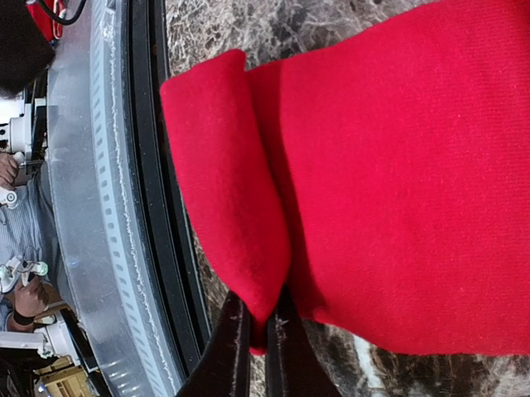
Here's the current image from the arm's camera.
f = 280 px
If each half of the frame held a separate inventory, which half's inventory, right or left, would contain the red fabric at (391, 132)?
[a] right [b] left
a
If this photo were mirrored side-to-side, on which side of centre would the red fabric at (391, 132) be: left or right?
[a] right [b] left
b
